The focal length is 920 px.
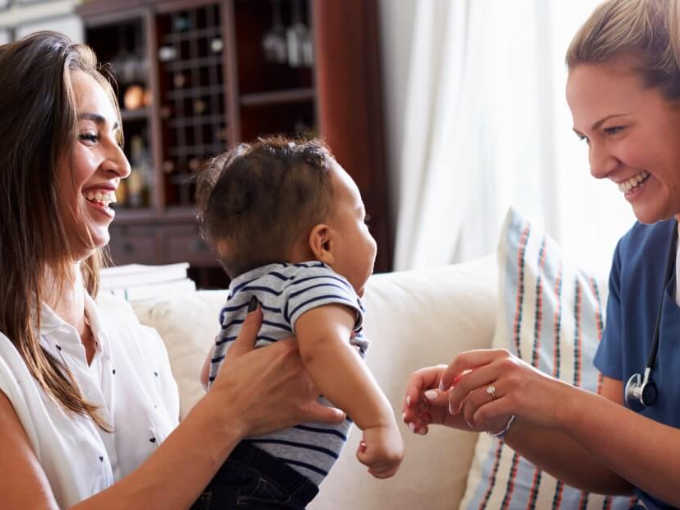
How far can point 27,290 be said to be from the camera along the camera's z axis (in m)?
1.22

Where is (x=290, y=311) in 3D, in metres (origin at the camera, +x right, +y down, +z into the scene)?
(-0.06, 0.07, 1.18)

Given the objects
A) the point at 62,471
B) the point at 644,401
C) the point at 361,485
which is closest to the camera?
the point at 62,471

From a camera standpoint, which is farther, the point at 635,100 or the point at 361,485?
the point at 361,485

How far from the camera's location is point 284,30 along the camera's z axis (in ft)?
12.9

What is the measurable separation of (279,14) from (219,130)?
1.90ft

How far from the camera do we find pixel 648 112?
1.31 metres

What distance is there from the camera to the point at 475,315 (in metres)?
1.99

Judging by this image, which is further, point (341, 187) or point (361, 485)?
point (361, 485)

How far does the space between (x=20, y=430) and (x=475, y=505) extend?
0.99 m

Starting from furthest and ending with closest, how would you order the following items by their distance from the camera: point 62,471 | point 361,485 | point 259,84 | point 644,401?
point 259,84 > point 361,485 > point 644,401 > point 62,471

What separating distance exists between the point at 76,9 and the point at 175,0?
0.63 m

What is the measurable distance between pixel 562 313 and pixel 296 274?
2.90ft

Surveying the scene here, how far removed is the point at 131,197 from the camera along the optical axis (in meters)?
4.49

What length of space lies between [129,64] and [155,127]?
442 mm

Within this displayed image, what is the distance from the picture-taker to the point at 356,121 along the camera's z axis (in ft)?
11.3

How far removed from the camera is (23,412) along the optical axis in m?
1.14

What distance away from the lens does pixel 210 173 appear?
1.31 meters

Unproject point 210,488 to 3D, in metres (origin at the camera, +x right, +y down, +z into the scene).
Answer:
(-0.17, 0.30, 1.20)

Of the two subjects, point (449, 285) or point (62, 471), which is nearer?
point (62, 471)

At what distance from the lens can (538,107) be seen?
293cm

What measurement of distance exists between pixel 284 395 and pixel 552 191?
74.4 inches

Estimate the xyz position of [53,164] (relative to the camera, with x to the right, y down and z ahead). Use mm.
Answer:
(-379, -120, 1232)
